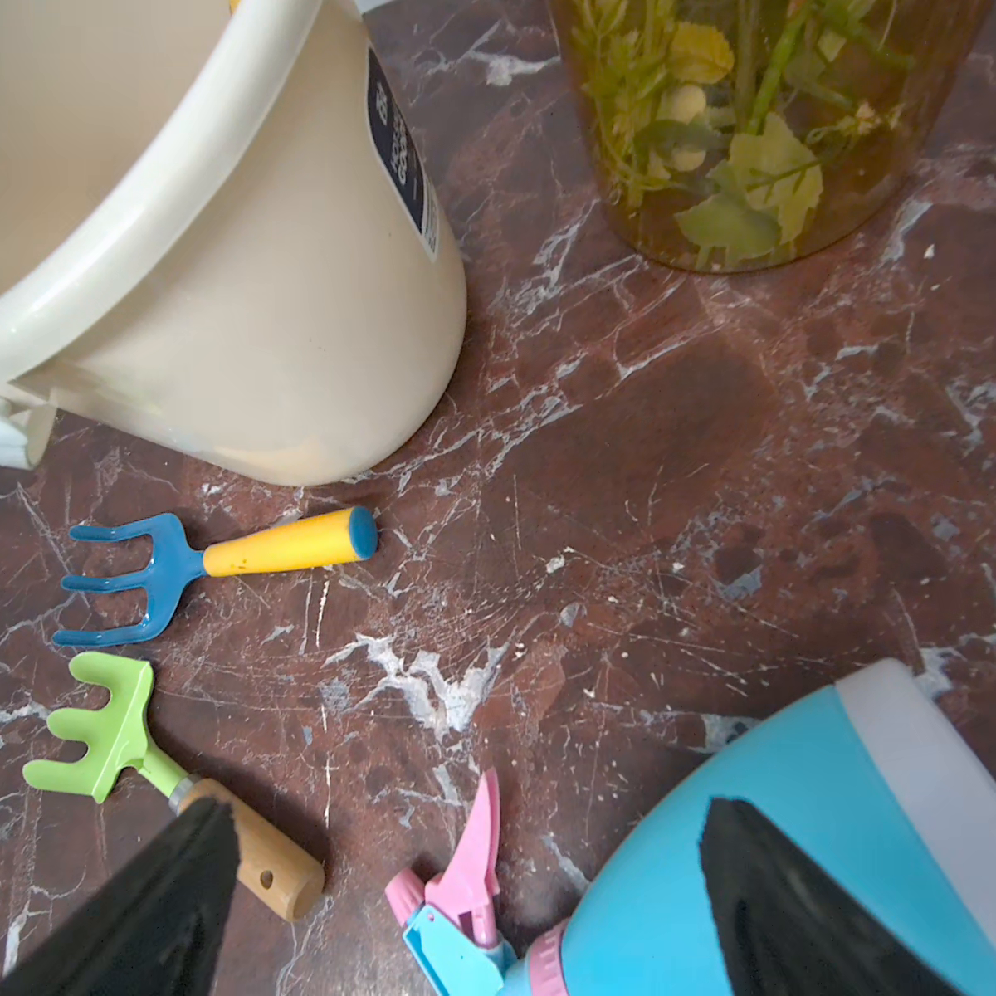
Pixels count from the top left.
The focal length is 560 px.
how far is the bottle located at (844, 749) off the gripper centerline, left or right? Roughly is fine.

Right 9 centimeters.

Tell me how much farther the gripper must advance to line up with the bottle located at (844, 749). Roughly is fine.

4 centimeters.

